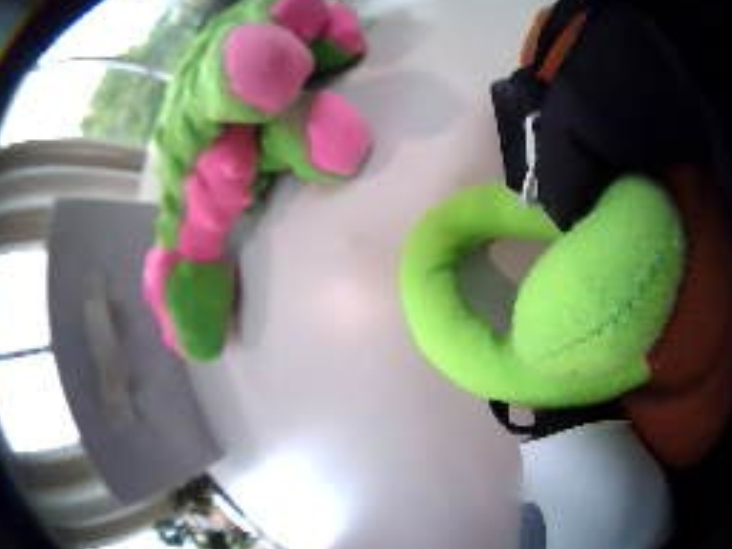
Where along the depth axis is the point at [207, 373], counting from the camera? Tell me briefly.
The camera depth at the point at [207, 373] is 16.2 centimeters.

how far away is the point at [204, 313] from the point at [141, 301]
Answer in a sentence.
Measured point to point, the point at [141, 301] and the point at [204, 313] are 14.4 centimeters apart.

What's the z-distance of the point at [132, 324] from the camera? Answer in a sentence.
The z-distance from the camera to the point at [132, 324] is 13.7 centimeters.

